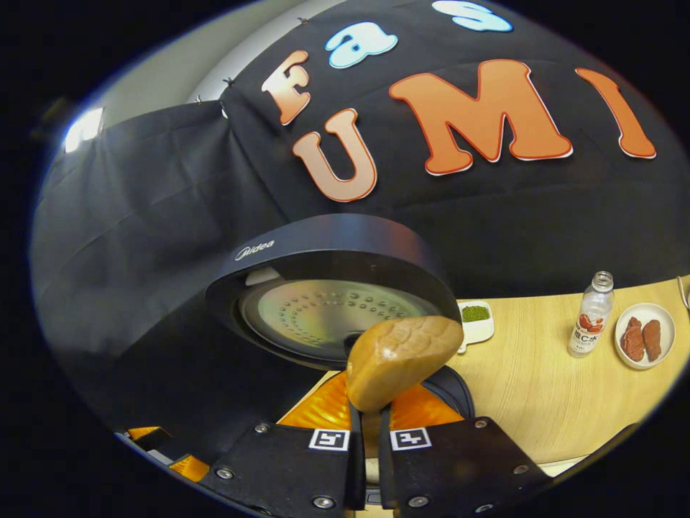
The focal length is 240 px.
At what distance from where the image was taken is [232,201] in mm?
833

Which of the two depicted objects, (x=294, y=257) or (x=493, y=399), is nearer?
(x=294, y=257)

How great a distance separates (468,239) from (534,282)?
24.6 cm

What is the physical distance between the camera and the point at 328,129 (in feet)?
1.925

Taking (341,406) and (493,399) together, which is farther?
(493,399)

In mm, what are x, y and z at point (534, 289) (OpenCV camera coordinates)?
(531, 96, 485)

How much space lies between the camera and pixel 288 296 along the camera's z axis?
17.1cm

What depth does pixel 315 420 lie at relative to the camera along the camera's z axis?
0.076m

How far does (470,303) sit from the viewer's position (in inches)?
21.33

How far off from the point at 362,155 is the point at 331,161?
0.407 ft

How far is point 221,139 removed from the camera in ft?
2.589

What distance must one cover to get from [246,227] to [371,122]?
625mm

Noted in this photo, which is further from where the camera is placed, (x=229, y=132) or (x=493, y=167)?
(x=229, y=132)

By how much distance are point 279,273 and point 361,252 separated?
0.161 feet

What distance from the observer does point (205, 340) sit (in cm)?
82.6

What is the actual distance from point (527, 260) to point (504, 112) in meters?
0.422

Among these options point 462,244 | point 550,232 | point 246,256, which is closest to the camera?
point 246,256

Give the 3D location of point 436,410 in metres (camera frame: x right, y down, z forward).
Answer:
(0.040, 0.080, 0.079)

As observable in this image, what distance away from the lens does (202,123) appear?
0.753 meters

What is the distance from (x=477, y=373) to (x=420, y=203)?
47.8 centimetres

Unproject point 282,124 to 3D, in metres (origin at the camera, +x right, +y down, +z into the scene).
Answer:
(-0.238, -0.551, 0.682)

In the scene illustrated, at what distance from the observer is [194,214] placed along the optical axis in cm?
76.0

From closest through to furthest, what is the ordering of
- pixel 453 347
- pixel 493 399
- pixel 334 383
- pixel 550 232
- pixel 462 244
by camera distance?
1. pixel 453 347
2. pixel 334 383
3. pixel 493 399
4. pixel 550 232
5. pixel 462 244
